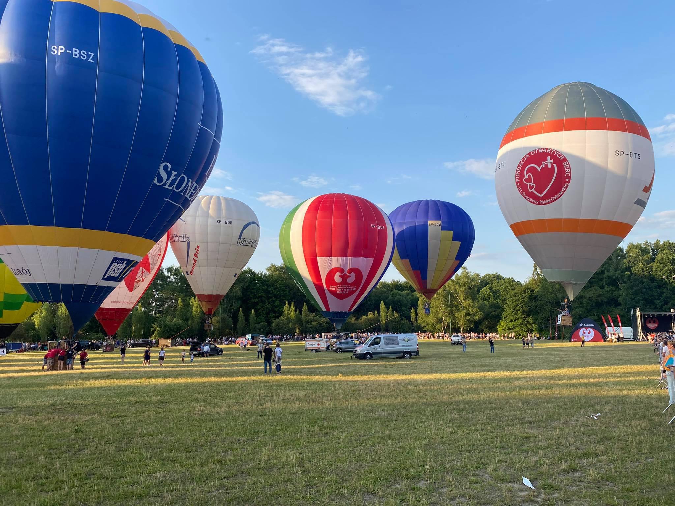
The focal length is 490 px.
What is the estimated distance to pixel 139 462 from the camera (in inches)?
275

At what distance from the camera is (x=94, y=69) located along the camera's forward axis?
15.8m

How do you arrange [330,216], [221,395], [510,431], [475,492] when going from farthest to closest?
[330,216], [221,395], [510,431], [475,492]

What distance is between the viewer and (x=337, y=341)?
37.0 m

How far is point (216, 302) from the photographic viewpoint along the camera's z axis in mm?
42562

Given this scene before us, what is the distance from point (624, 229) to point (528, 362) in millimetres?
10887

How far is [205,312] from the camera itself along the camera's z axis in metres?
41.9

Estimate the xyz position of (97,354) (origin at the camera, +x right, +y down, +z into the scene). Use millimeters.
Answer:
(-20474, 8642, 41938)

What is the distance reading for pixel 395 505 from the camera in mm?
5289

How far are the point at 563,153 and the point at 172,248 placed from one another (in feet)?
102

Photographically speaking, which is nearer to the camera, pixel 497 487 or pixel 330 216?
pixel 497 487

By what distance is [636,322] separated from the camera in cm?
5559

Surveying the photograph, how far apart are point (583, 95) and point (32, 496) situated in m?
30.9

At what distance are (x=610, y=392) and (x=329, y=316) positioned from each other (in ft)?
78.7

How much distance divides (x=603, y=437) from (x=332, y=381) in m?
9.50

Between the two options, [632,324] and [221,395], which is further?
[632,324]

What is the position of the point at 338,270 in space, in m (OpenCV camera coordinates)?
(0.06, 1.20, 34.06)

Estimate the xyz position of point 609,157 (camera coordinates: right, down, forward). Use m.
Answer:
(14.94, -5.23, 26.97)

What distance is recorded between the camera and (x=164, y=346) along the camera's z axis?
5106 centimetres

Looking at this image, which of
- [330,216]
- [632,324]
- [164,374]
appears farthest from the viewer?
[632,324]

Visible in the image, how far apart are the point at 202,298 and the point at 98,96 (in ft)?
91.6

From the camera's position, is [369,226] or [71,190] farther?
[369,226]

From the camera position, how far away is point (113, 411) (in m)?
11.2
